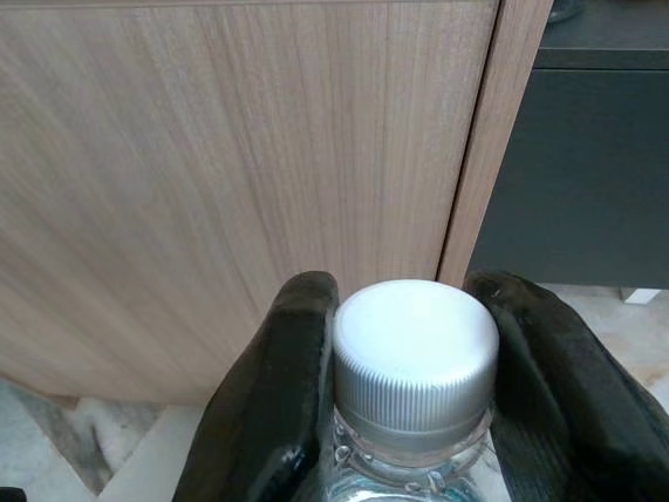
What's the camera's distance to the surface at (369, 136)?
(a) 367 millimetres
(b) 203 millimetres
b
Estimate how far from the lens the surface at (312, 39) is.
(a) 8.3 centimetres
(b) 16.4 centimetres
b
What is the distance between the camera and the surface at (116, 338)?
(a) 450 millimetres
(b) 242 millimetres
a
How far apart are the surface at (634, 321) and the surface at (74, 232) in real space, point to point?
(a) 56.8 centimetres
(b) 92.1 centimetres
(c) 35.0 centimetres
b
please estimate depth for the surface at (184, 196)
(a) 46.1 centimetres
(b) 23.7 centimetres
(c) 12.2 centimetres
b
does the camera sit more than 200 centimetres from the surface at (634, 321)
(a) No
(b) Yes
a
